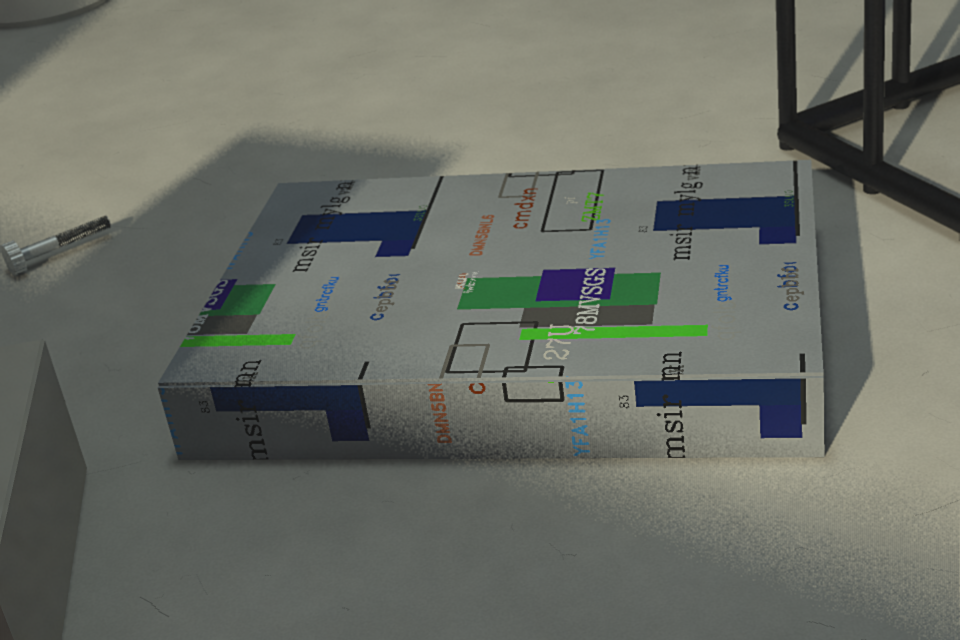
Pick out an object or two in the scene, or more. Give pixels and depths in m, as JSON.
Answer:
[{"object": "bolt", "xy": [49, 244], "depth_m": 0.524}]

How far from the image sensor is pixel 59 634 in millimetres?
353

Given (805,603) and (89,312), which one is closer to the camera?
(805,603)

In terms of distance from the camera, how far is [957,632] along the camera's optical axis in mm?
320

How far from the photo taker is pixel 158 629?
354 mm

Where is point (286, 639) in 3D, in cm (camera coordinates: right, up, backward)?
(-4.5, -7.4, -34.5)

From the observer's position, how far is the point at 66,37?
0.738 m

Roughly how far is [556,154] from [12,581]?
28.7 cm

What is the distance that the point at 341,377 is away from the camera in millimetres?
391

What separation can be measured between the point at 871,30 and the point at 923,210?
0.059 meters

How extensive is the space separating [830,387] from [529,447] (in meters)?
0.084

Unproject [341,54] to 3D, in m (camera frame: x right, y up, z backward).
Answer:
(-0.062, 0.119, -0.668)

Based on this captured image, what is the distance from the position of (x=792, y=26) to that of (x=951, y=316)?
0.130m

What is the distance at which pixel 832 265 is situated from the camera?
0.457 meters

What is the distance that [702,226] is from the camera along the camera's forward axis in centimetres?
43.6

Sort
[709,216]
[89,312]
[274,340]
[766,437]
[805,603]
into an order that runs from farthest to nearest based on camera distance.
[89,312]
[709,216]
[274,340]
[766,437]
[805,603]

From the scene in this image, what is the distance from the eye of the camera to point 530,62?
631 millimetres

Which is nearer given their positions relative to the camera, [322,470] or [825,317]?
[322,470]
